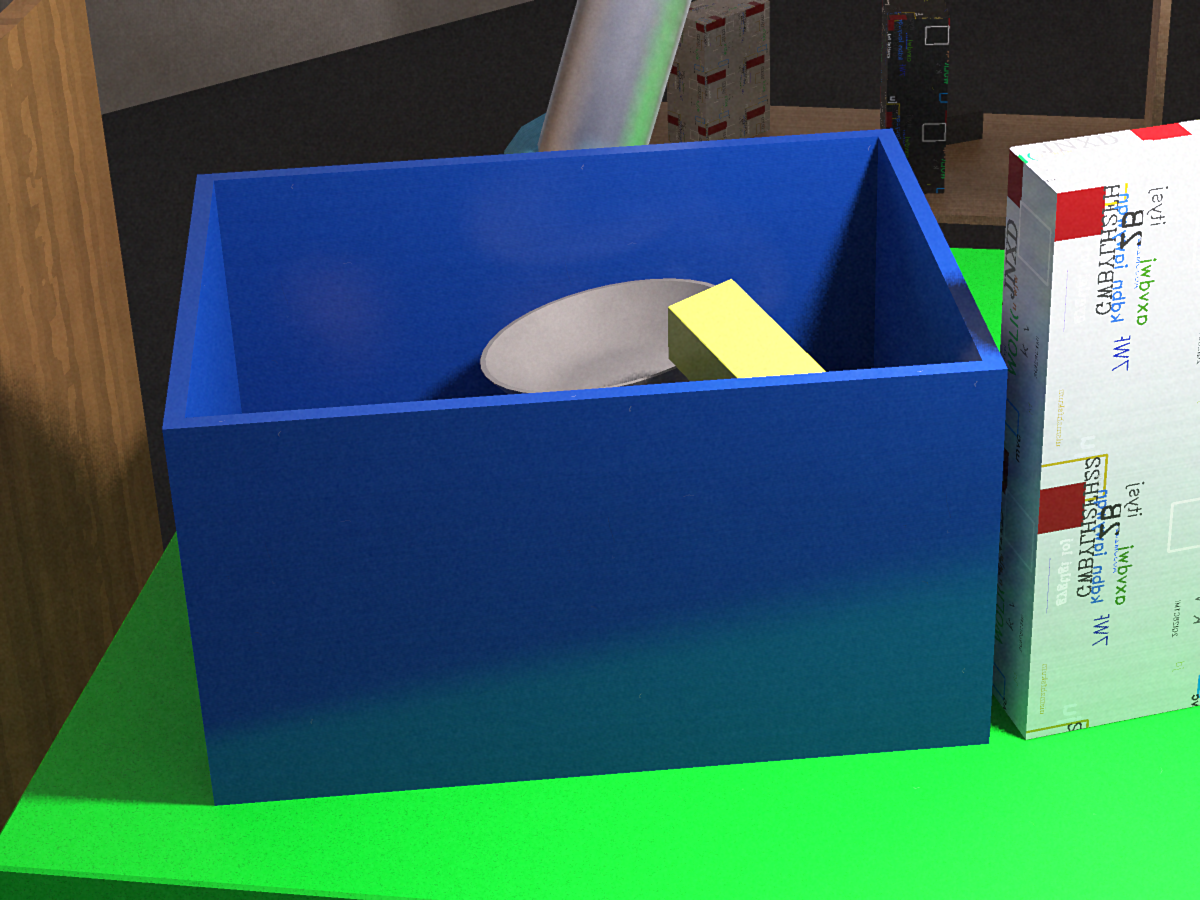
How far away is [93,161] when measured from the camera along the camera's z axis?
189.7 cm

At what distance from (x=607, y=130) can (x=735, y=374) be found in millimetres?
329

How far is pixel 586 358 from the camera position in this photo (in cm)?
144.8

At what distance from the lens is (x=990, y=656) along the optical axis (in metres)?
1.289

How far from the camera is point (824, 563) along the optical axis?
4.112 ft

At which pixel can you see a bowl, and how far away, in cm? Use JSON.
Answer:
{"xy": [591, 340], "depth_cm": 145.8}

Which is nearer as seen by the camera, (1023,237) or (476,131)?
(1023,237)

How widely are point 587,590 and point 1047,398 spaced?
242 millimetres

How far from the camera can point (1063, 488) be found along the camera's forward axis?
4.089 feet

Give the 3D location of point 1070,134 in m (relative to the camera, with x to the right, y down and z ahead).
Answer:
(0.514, -0.344, 2.773)

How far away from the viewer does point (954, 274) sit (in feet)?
4.260

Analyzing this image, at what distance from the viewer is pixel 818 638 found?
1.275 meters

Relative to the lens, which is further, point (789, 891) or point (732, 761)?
point (732, 761)

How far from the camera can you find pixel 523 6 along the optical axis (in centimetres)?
411.6

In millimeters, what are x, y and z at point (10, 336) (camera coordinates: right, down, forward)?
(-408, -79, 1757)

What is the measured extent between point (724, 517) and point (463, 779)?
0.199m

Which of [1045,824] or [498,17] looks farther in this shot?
[498,17]

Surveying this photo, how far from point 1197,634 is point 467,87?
2632mm
